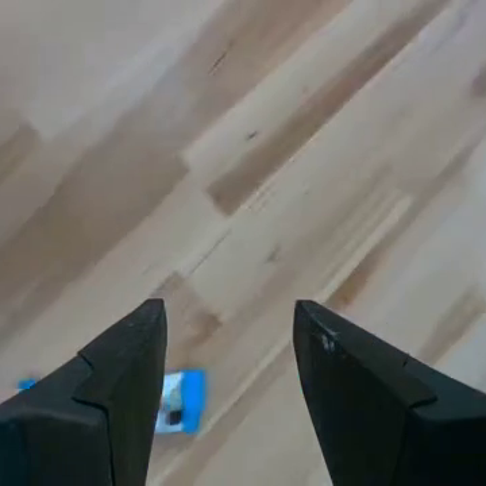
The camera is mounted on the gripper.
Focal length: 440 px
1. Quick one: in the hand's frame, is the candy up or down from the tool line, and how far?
Moving 10.3cm down aligns it.
